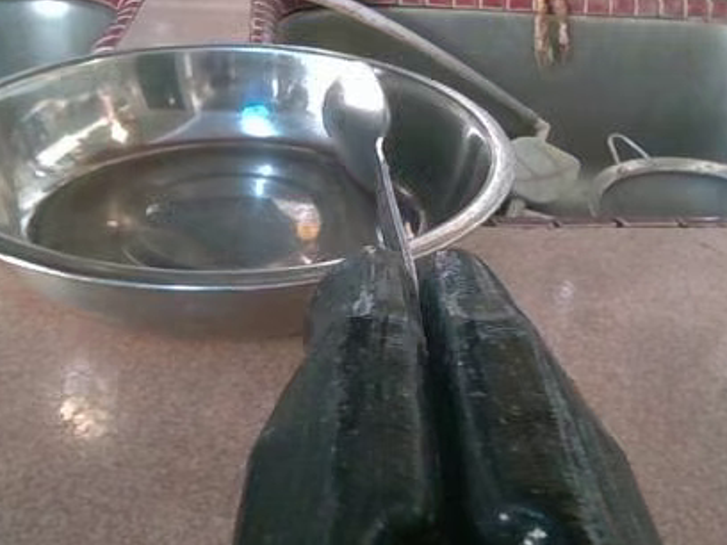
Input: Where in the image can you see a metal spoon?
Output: 360,116
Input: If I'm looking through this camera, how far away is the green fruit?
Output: can't see any green fruit
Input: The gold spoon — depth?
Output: can't see any gold spoon
